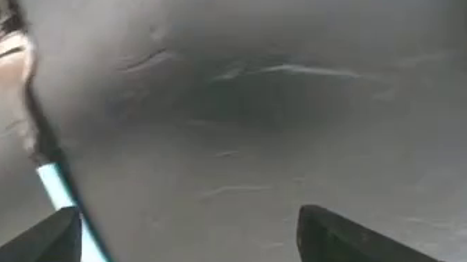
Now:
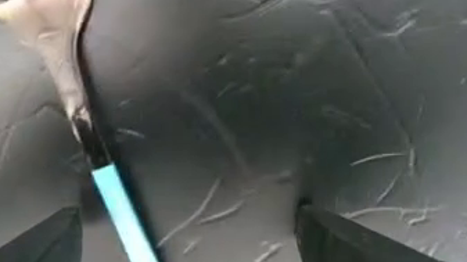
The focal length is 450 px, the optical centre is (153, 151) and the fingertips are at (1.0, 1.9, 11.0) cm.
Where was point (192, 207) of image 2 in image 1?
[121, 197]
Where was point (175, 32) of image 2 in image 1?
[90, 79]
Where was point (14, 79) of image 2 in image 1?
out of view
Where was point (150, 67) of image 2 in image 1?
[76, 100]
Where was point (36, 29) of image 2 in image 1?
[0, 83]
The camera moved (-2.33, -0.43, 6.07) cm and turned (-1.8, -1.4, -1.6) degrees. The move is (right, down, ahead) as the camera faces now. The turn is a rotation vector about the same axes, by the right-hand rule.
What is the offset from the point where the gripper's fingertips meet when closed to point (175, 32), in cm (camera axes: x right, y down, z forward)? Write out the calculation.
Match in image 1: (90, 79)
Lens distortion: small
With the camera's turn undone = (90, 79) rotated by (1.8, 1.4, 1.6) degrees = (103, 63)
Disparity in x = 103 - 175 = -72 px
Pixels from centre = 103 - 153 = -50 px
Depth = (focal length * move right - pixels from centre * move ahead) / disparity = (450 * (-2.33) - (-50) * 6.07) / (-72) = (-1048.5 - (-303.5)) / (-72) = -745 / (-72) = 10.3 cm
Right of the camera = (x - centre x) * depth / focal length = (175 - 153) * 10.3 / 450 = 0.5 cm
Down from the camera = (y - centre y) * depth / focal length = (32 - 151) * 10.3 / 450 = -2.7 cm
From the fingertips = (right, down, depth) - fingertips = (0.5, -2.7, 10.3) - (1.0, 1.9, 11.0) = (-0.5, -4.6, -0.7) cm
Between the fingers? no
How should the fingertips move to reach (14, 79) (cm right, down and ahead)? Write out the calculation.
Match in image 1: out of view, so can't triangulate
Estimated depth ~ 11.1 cm
Right of the camera = (x - centre x) * depth / focal length = (14 - 153) * 11.1 / 450 = -3.4 cm
Down from the camera = (y - centre y) * depth / focal length = (79 - 151) * 11.1 / 450 = -1.8 cm
From the fingertips = (right, down, depth) - fingertips = (-3.4, -1.8, 11.1) - (1.0, 1.9, 11.0) = (-4.4, -3.7, 0.1) cm
Between the fingers? no
